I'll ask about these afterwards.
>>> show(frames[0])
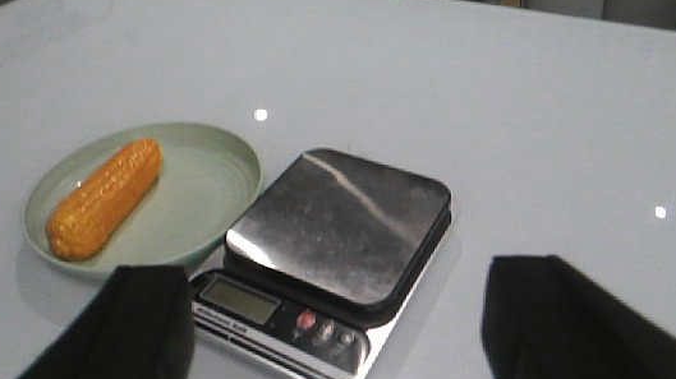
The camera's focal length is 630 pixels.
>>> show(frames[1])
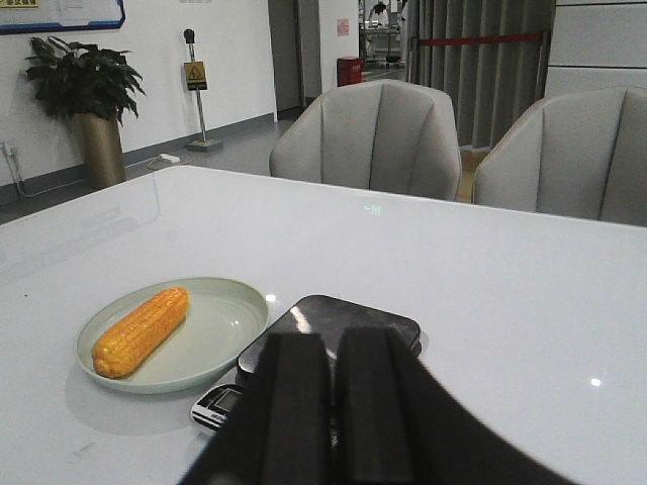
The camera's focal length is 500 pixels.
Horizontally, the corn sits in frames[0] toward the left.
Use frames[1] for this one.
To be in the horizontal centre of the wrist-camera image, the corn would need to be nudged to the right.
